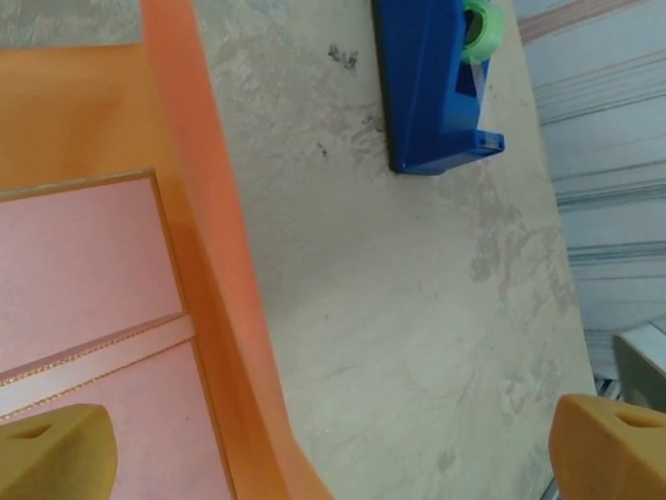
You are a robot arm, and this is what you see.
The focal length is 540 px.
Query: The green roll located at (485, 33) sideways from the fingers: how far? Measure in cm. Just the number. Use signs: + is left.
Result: -11.0
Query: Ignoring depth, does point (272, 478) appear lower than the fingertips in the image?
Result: yes
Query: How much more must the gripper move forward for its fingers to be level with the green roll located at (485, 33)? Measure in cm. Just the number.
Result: 32.2
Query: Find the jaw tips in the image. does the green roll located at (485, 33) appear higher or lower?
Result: higher
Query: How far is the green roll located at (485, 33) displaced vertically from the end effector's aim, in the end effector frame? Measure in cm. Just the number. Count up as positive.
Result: +2.9
